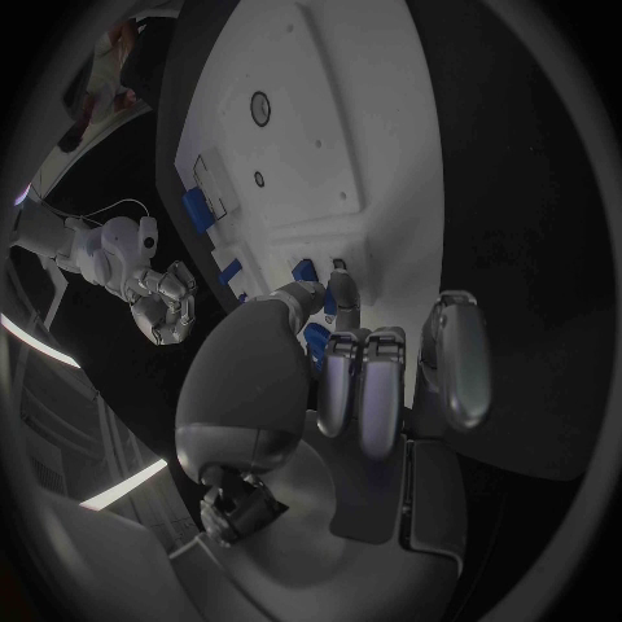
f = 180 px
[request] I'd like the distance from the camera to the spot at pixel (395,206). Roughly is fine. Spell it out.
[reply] ten centimetres
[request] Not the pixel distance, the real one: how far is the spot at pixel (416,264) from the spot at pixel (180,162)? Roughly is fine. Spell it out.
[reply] thirty-eight centimetres
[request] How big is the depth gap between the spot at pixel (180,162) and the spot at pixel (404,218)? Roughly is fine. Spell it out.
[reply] twelve centimetres
